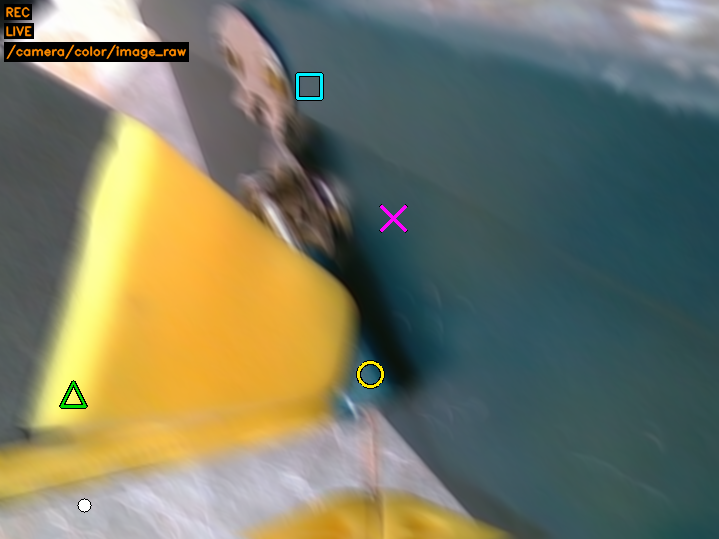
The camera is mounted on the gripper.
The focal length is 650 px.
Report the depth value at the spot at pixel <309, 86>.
72 mm.
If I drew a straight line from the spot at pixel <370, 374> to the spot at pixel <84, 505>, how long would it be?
242 mm.
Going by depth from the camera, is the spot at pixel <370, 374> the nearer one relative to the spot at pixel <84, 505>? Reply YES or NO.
YES.
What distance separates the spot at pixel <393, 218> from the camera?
73 mm.
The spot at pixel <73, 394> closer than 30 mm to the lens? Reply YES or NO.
NO.
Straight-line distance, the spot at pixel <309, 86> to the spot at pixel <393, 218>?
17 mm.
